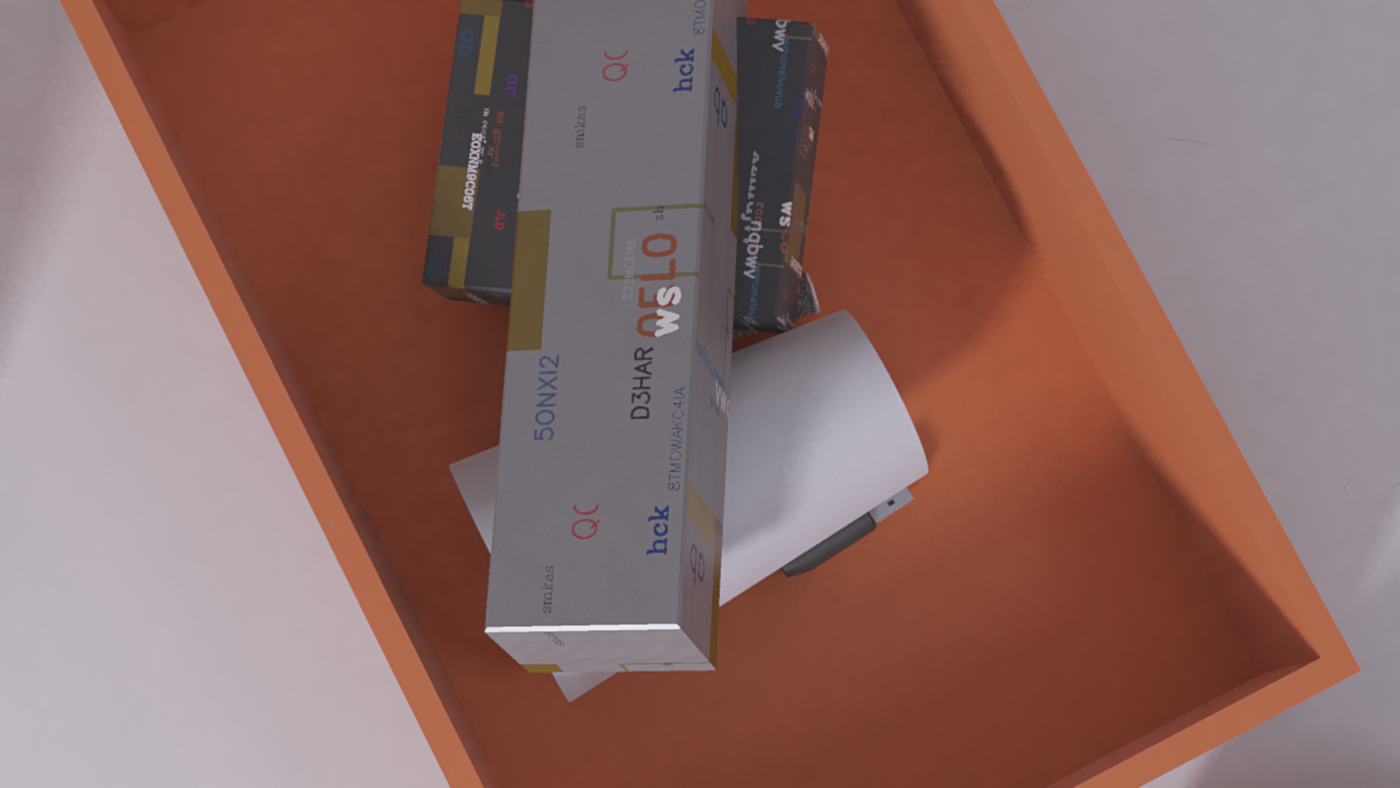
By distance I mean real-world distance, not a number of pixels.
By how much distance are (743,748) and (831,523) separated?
0.071 metres

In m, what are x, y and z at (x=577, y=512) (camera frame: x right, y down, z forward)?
(-0.028, 0.027, 0.634)

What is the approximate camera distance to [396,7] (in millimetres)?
752

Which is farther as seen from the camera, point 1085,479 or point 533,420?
point 1085,479

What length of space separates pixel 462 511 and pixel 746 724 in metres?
0.092

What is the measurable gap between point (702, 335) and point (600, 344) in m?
0.024

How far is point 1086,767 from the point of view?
0.711m

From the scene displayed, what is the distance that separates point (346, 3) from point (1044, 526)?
0.231m

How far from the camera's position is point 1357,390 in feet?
2.421

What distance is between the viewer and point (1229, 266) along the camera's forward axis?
2.438ft

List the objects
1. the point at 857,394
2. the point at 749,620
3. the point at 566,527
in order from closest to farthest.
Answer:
the point at 566,527 < the point at 857,394 < the point at 749,620

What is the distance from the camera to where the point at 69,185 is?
2.453ft

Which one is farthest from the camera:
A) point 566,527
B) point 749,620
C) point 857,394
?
point 749,620

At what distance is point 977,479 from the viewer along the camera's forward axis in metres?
0.732

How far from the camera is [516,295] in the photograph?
2.156ft

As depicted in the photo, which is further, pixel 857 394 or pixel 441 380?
pixel 441 380

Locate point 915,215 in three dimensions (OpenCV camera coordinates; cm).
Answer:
(5.7, -4.7, 74.2)

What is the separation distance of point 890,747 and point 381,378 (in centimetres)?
16.3

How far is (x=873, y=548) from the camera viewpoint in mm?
729

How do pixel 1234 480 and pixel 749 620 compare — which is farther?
pixel 749 620

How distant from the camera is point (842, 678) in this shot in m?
0.724

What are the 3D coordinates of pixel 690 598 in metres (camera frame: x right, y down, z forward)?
(-0.002, 0.046, 0.629)

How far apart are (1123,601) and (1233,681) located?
3.5cm
